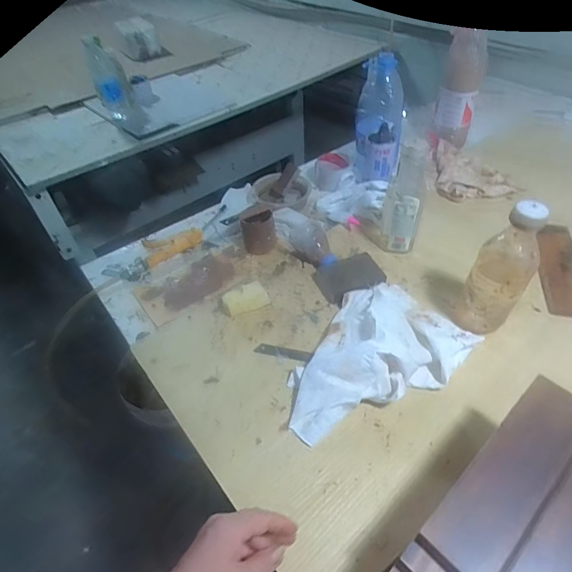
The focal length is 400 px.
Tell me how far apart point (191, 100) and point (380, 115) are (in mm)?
682

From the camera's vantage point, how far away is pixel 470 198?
848 mm

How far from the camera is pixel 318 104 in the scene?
2031mm

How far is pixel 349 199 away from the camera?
876mm

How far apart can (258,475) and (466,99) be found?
0.90 m

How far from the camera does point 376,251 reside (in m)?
0.76

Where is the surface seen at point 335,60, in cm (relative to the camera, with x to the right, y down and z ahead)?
(18.9, -86.0, 154.2)

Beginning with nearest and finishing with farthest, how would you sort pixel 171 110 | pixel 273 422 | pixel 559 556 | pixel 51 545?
pixel 559 556 → pixel 273 422 → pixel 171 110 → pixel 51 545

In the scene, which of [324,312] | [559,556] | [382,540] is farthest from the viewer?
[324,312]

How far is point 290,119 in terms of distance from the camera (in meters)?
1.98

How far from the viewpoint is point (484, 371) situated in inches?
22.27

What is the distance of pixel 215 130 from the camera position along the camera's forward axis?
1615mm

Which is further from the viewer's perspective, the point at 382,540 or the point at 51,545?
the point at 51,545

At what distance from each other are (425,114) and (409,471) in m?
0.90

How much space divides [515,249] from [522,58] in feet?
2.98

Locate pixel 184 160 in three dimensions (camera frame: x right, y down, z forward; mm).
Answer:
(-382, -472, 1522)

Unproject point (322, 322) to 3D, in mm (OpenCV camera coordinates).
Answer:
(58, 58, 646)

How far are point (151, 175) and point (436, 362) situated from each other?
1064 mm

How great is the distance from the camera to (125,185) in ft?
4.06

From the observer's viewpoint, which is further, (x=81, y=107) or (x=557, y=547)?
(x=81, y=107)

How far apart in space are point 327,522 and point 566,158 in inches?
37.73

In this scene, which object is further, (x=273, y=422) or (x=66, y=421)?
(x=66, y=421)

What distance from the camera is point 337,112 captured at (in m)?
2.13
